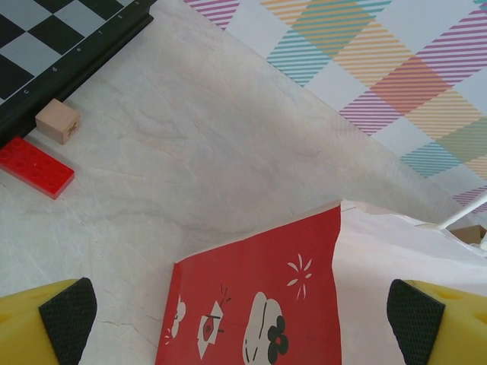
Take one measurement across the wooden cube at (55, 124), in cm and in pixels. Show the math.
Real size ~ 3.9 cm
Edge pixels: (48, 136), (67, 106)
Size in the image = sqrt((67 - 48)**2 + (136 - 106)**2) = 36 px
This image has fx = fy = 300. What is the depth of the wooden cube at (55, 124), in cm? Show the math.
Depth = focal length * real size / size in the image = 300 * 3.9 / 36 = 32.5 cm
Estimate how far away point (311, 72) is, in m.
0.534
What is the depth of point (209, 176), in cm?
40.4
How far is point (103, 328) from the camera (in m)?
0.289
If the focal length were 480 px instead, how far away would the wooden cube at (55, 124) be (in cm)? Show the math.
Depth = focal length * real size / size in the image = 480 * 3.9 / 36 = 52.0 cm
